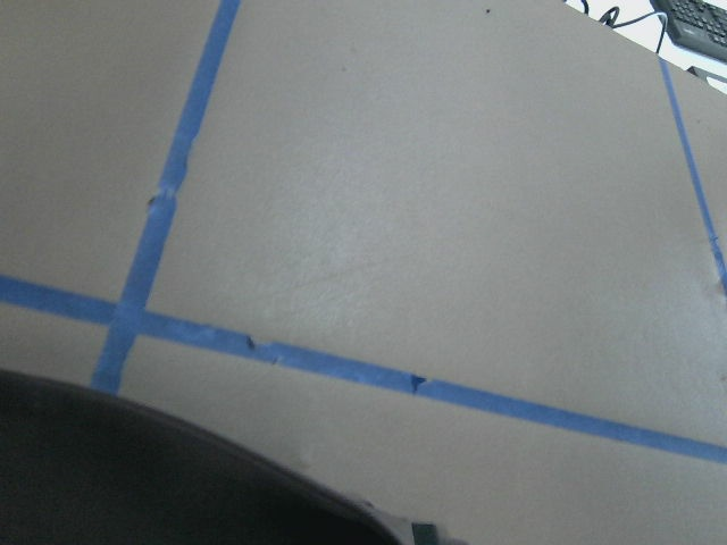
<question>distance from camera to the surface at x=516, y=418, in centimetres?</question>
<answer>26.2 centimetres.</answer>
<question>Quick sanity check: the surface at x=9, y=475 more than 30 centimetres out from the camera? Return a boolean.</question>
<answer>False</answer>
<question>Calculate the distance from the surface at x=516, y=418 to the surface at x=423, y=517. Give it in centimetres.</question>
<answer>7.3 centimetres.</answer>
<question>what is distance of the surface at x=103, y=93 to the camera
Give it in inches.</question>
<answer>9.6 inches.</answer>
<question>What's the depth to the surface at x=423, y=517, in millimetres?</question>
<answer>220 millimetres.</answer>
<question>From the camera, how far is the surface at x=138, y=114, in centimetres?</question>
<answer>24.8 centimetres.</answer>
